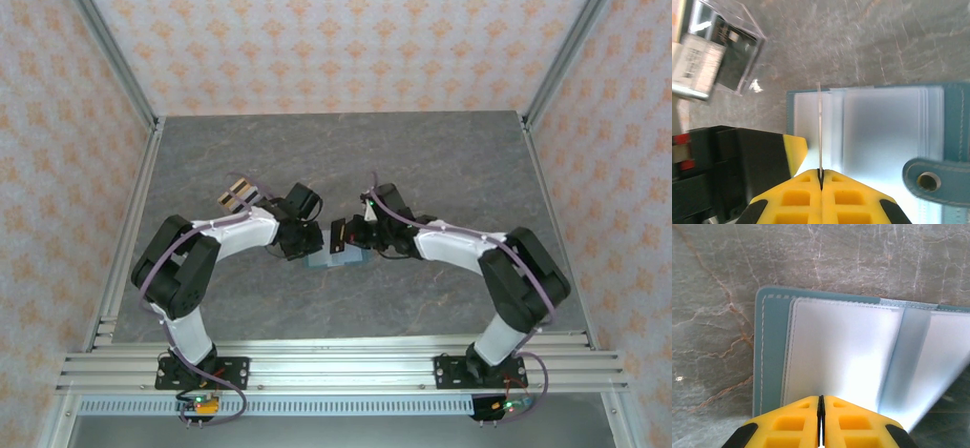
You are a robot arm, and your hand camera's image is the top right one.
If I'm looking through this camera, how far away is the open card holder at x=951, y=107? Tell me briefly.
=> It's roughly 4.1 in from the lens.
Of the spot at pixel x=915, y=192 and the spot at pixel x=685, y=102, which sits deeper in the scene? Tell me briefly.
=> Farther: the spot at pixel x=685, y=102
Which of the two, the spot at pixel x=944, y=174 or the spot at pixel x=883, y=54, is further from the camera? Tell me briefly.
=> That would be the spot at pixel x=883, y=54.
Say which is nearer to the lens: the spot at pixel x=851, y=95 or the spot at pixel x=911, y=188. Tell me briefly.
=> The spot at pixel x=911, y=188 sits closer.
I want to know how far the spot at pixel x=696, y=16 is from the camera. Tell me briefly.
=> Estimated at 9.3 in.
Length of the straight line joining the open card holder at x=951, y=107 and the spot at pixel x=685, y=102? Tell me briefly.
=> About 24.5 in, straight-line.
